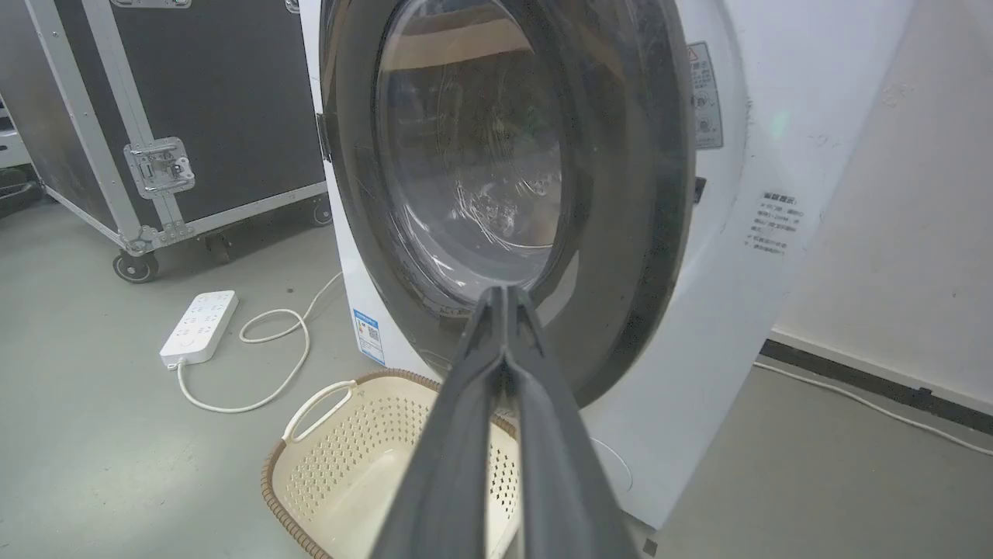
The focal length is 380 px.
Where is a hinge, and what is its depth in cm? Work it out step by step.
Pixel: (164, 175)
Opposite edges: (153, 140), (166, 192)
Span in pixels = √((166 − 153)² + (192 − 140)²) = 54 px
Actual span ≈ 12.1 cm
Distance = focal length × actual span / span in pixels = 380 × 12.1 / 54 = 85.1 cm
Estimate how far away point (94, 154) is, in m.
0.765
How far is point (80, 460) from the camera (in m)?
0.584
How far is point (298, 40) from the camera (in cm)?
103.9
